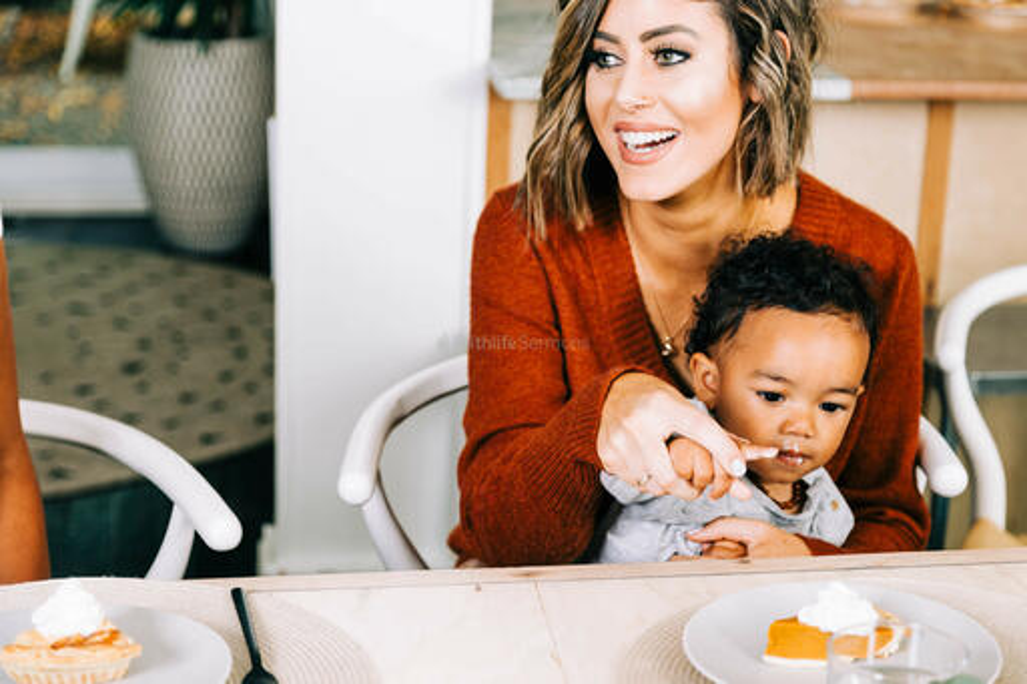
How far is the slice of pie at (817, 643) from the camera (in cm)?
99.4
